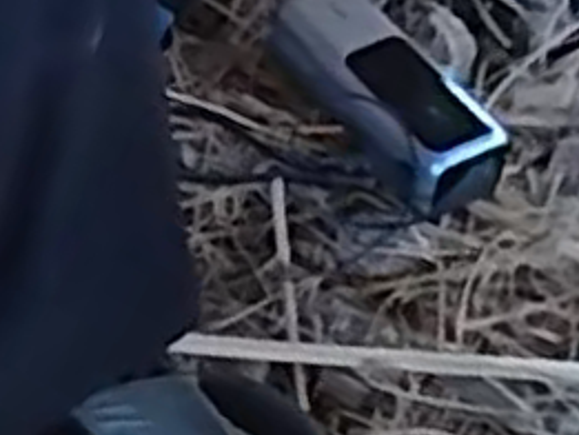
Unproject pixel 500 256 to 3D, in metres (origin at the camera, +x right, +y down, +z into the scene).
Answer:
(0.109, 0.020, 0.778)

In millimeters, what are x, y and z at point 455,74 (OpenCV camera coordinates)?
(93, -82, 828)

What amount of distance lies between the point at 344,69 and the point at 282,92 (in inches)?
2.04

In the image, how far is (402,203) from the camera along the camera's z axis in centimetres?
77.8

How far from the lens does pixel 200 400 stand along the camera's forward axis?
2.226ft

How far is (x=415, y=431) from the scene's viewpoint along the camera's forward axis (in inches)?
28.13

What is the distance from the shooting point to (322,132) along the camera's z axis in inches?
31.24

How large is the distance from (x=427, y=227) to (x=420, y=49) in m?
0.112

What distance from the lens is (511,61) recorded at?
884mm

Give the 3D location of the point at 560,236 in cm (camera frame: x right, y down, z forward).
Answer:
(14.1, 1.0, 78.4)

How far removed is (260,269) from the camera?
0.773 meters

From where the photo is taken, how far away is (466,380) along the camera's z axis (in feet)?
2.353

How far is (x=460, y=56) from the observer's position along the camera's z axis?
0.847 m

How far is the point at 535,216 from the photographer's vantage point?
2.590 ft

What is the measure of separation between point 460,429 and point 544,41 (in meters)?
0.282
